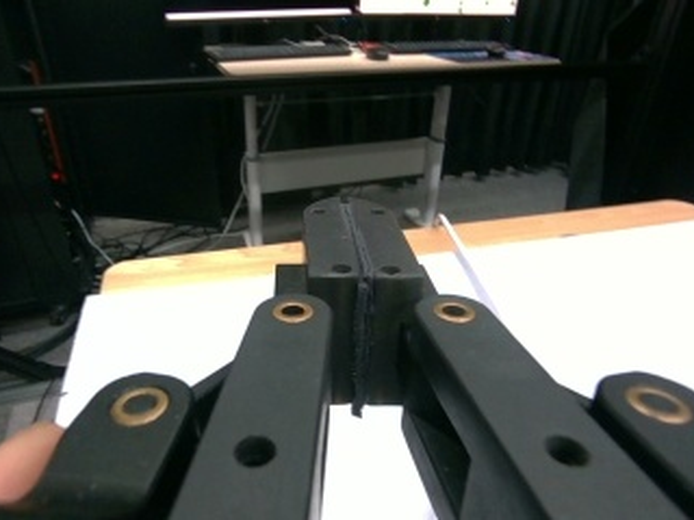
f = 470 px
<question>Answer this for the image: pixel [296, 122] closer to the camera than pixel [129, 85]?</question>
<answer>no</answer>
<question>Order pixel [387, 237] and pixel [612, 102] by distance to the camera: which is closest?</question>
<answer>Pixel [387, 237] sits closer.</answer>
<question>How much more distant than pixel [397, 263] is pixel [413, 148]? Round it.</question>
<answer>Pixel [413, 148] is farther by 1.9 m.</answer>
